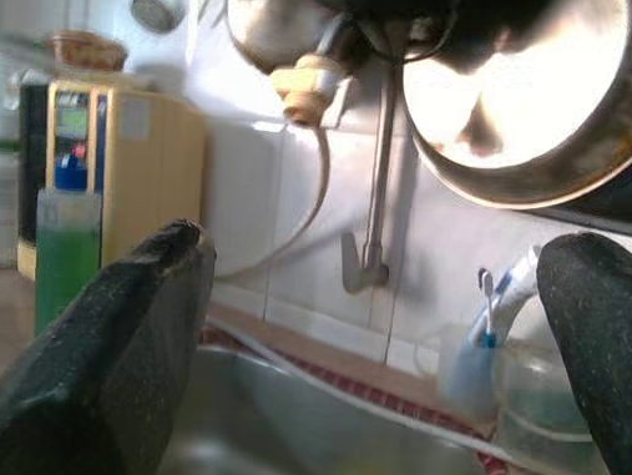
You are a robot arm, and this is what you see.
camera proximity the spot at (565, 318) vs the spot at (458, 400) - The spot at (565, 318).
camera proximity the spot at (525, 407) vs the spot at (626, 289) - The spot at (626, 289).
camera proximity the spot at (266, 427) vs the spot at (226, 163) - The spot at (266, 427).
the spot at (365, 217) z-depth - 61.5 cm.
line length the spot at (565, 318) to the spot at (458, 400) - 45.0 cm.
